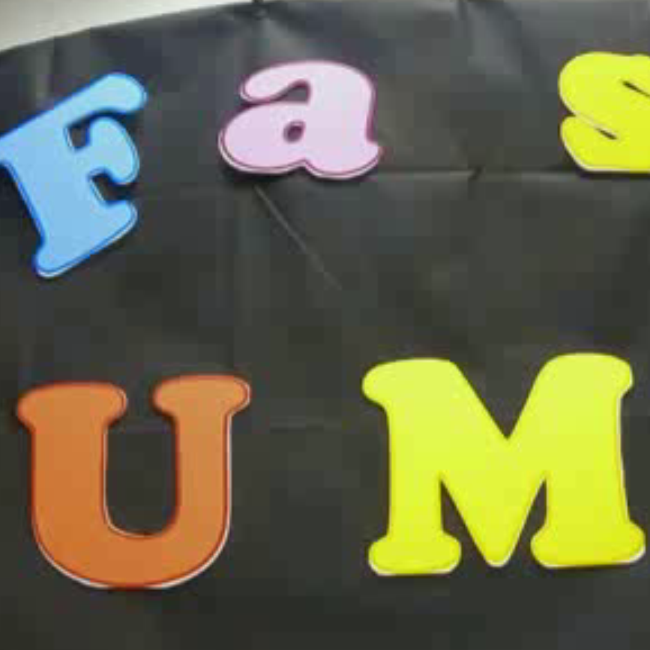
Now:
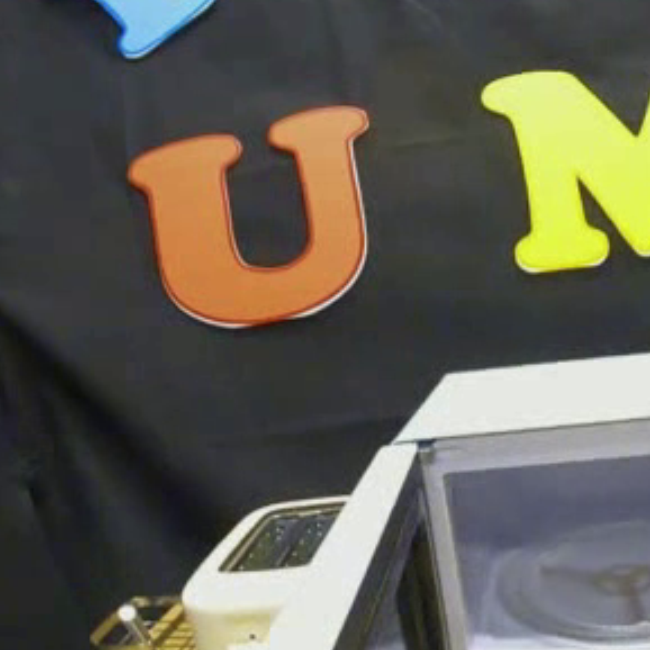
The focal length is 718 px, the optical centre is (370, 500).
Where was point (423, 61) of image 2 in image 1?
[315, 331]
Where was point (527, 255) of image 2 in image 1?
[380, 557]
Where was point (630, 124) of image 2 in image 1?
[503, 424]
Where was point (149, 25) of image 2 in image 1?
[67, 243]
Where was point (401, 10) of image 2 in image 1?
[304, 269]
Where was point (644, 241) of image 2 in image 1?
[496, 551]
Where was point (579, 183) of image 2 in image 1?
[441, 486]
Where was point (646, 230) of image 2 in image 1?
[500, 540]
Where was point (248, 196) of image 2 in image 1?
[124, 456]
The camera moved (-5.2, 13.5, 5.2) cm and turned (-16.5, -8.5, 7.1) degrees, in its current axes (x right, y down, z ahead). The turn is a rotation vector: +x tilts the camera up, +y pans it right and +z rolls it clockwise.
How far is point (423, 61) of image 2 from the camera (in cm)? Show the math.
In image 1: (315, 331)
Lens distortion: too large to triangulate
Estimated depth ~ 71.1 cm
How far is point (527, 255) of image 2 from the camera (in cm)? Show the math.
In image 1: (380, 557)
Lens distortion: too large to triangulate
Estimated depth ~ 77.2 cm
